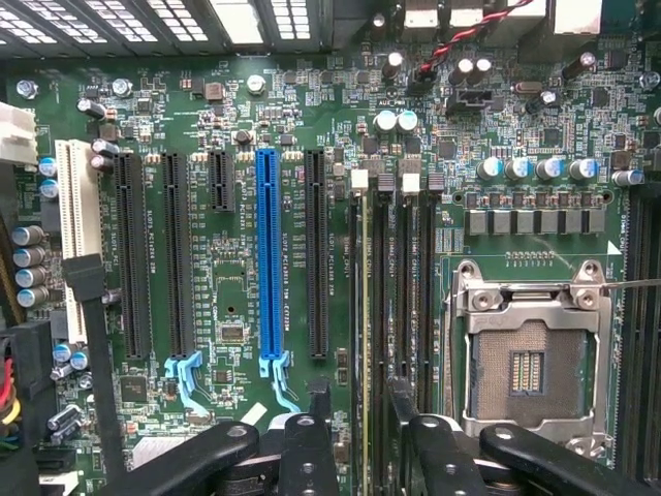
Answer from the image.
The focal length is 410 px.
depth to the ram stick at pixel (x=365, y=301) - 7.1 in
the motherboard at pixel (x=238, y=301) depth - 7.3 in
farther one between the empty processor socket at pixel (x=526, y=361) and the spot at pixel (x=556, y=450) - the empty processor socket at pixel (x=526, y=361)
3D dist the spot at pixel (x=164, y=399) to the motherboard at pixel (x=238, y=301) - 2.3 in
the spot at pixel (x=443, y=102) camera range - 7.0 in
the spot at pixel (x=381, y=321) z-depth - 7.3 in
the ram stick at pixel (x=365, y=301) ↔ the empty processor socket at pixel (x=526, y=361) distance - 3.1 in
